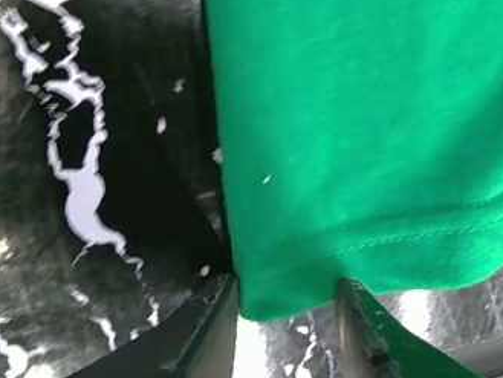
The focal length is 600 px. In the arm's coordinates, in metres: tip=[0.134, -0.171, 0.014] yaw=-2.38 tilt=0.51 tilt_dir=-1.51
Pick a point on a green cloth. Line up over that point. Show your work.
Green cloth: pixel (488, 48)
Where the gripper would land: (280, 287)
Gap right in the image ≈ 0.054 m
Gap up in the image ≈ 0.056 m
Image right, in the arm's axes = (cos(yaw), sin(yaw)) = (cos(-2.38), sin(-2.38)) = (-0.724, -0.690)
Image up, in the arm's axes = (-sin(yaw), cos(yaw)) = (0.690, -0.724)
Move = gap right * image right + gap up * image up = 0.054 * (-0.724, -0.690) + 0.056 * (0.690, -0.724) = (0.000, -0.078) m
Target = tip + move = (0.134, -0.171) + (0.000, -0.078) = (0.134, -0.249) m
Distance to move = sqrt(0.000^2 + (-0.078)^2) = 0.078 m
Lined up before the move (within 0.02 m)? 0.078 >= 0.02, so no
